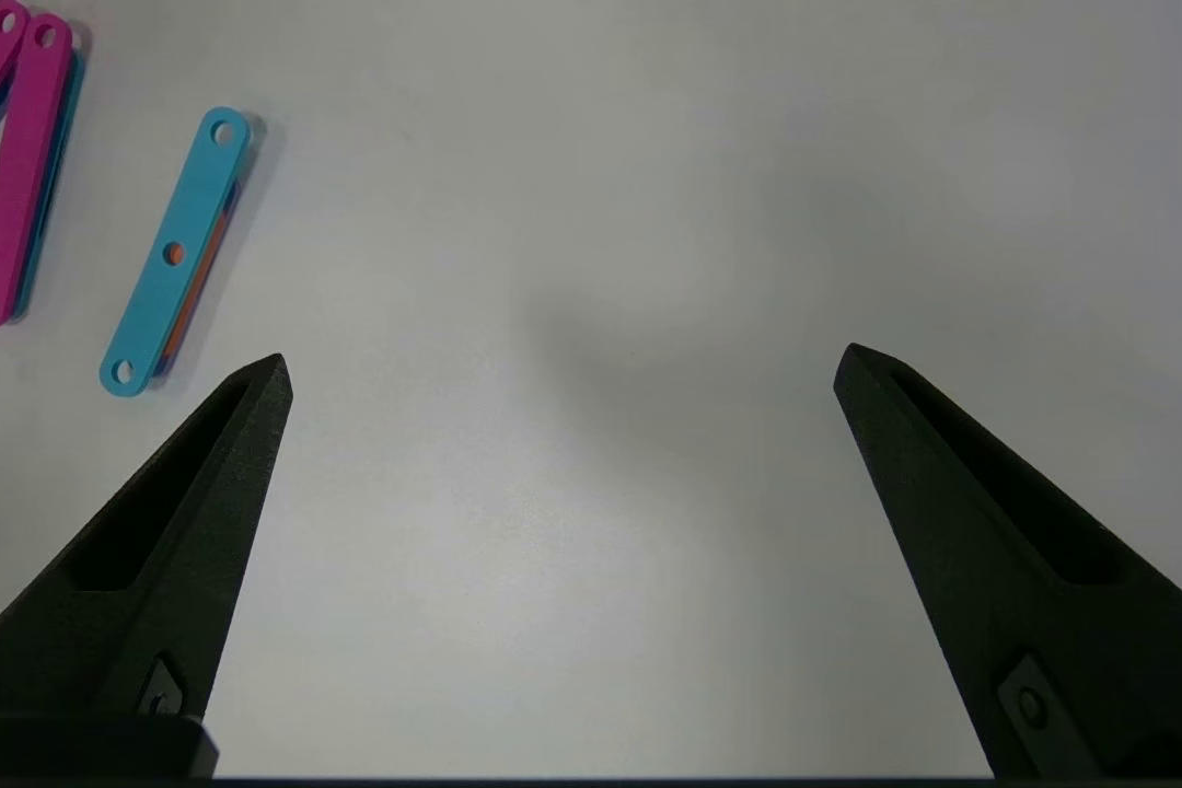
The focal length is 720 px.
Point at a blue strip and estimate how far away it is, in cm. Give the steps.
Position in the image: (213, 160)
Opposite edges: (117, 395), (234, 111)
Span in pixels = √((234 − 117)² + (395 − 111)²) = 307 px
Actual span ≈ 11.8 cm
Distance from the camera = focal length × actual span / span in pixels = 720 × 11.8 / 307 = 27.7 cm
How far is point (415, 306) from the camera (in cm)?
26.9
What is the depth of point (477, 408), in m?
0.264
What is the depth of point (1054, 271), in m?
0.234
